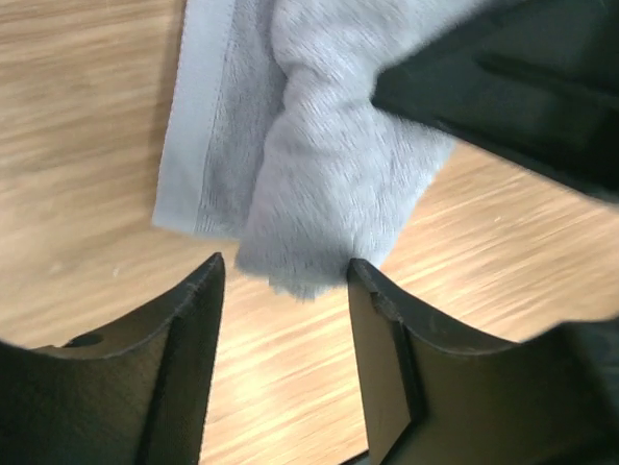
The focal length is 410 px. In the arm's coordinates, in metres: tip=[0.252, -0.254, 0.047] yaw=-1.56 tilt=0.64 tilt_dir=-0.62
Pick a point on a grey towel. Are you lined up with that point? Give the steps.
Grey towel: at (313, 177)
Going straight down, the gripper lands at: (289, 267)
Gap right in the picture: about 0.008 m
Gap up in the picture: about 0.033 m
Picture right, in the arm's axes = (cos(yaw), sin(yaw)) = (cos(-1.56), sin(-1.56)) = (0.011, -1.000)
Picture up, in the arm's axes = (-sin(yaw), cos(yaw)) = (1.000, 0.011)
Move = gap right * picture right + gap up * picture up = 0.008 * (0.011, -1.000) + 0.033 * (1.000, 0.011) = (0.033, -0.008) m
New position = tip + move = (0.252, -0.254) + (0.033, -0.008) = (0.285, -0.262) m
Length of the move = sqrt(0.033^2 + (-0.008)^2) = 0.034 m
Lined up (within 0.02 m)? 0.034 >= 0.02, so no
